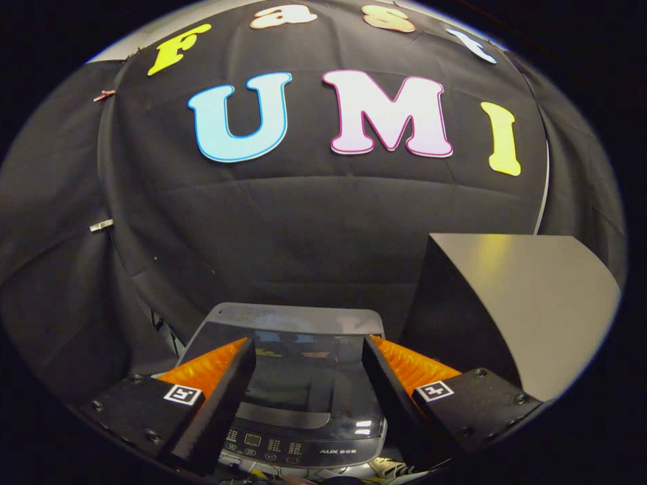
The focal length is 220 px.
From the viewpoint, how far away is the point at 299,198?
59.7 cm

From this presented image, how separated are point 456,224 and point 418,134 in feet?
1.083

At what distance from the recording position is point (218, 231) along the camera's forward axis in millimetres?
648

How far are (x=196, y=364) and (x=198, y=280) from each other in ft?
2.537

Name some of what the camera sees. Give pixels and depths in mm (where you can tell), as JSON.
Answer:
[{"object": "washing machine lid", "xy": [304, 377]}, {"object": "grey box", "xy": [519, 296]}, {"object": "control panel", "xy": [297, 446]}, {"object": "black cloth wall", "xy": [304, 222], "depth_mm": 626}]

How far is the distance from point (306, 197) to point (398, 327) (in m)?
0.659

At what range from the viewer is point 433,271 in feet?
0.824

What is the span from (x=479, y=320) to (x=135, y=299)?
1.126 meters

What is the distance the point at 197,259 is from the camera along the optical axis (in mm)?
701

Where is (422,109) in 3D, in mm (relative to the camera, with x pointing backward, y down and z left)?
(-464, -429, -283)

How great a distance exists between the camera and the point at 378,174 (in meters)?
0.561

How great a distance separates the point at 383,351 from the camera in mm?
122

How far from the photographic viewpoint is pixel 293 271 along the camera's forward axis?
2.281 feet

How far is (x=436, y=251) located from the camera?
0.246 m

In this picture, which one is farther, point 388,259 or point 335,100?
point 388,259

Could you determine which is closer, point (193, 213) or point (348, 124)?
point (348, 124)

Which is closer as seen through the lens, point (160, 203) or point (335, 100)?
point (335, 100)

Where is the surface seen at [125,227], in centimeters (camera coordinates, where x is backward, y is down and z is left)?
(-63.1, -8.4, 80.2)
